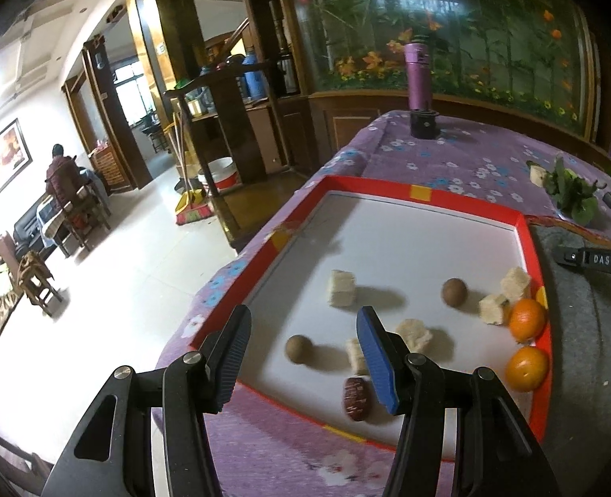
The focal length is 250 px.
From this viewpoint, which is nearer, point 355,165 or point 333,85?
point 355,165

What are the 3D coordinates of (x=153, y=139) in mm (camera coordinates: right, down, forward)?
(-2828, -2056, 3644)

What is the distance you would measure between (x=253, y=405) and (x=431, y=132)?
0.575m

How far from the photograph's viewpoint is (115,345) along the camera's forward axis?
1.104m

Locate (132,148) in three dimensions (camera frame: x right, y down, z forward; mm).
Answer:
(-2495, -1466, 2702)

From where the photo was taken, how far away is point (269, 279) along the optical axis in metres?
0.233

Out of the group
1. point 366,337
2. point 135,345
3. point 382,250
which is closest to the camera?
point 366,337

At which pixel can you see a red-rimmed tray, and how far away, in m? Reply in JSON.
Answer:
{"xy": [422, 193], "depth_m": 0.272}

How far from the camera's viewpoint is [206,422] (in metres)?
0.139

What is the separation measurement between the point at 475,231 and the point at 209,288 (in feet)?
0.984

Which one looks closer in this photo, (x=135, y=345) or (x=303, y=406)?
(x=303, y=406)

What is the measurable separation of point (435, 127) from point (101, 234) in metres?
3.305

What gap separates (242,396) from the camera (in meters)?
0.151

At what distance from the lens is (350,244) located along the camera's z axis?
25.0 cm

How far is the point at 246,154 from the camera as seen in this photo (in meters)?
0.974

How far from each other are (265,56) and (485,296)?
1.642 metres

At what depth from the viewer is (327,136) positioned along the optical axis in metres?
1.431

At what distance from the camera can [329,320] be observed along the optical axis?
0.192 m

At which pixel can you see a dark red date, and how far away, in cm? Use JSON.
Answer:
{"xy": [356, 398], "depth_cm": 12.8}
